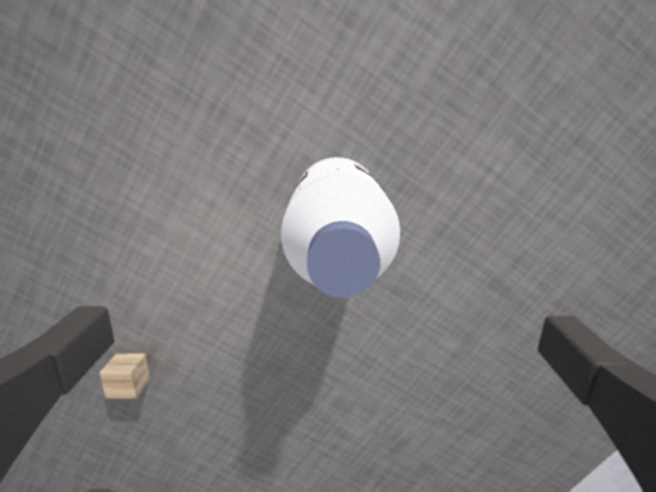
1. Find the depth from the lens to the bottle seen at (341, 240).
15.1 cm, roughly.
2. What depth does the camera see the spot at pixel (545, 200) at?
That's 27.2 cm.
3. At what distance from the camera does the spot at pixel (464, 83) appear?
The camera is 24.7 cm from the spot at pixel (464, 83).
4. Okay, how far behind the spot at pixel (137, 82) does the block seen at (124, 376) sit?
4.4 cm more distance.
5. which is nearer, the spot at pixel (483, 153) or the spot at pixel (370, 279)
The closer one is the spot at pixel (370, 279).
